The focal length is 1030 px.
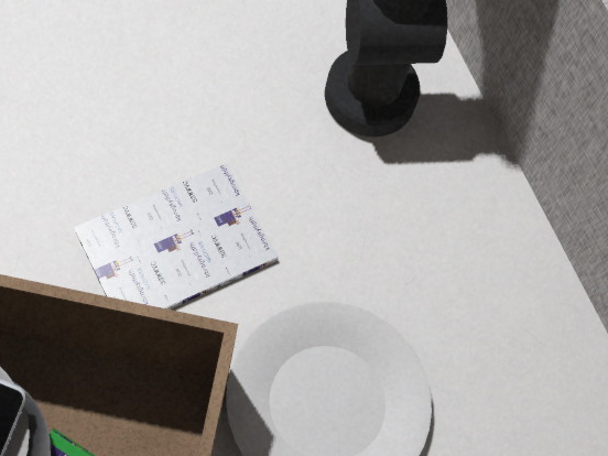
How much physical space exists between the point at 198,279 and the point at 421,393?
10.69 inches

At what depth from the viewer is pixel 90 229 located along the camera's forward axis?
114.3 cm

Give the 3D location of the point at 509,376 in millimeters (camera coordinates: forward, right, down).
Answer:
(1145, 226, 163)

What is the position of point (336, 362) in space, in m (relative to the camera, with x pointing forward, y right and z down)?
(1.123, 0.035, 0.147)

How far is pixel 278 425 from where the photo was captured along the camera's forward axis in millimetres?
1088

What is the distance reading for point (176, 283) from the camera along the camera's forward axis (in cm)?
113.1

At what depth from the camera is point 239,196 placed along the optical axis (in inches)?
46.49

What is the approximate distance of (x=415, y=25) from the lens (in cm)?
108.2

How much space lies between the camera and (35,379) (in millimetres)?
1078

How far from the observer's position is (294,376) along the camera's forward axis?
1112mm

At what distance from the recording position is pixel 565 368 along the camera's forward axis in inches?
45.51
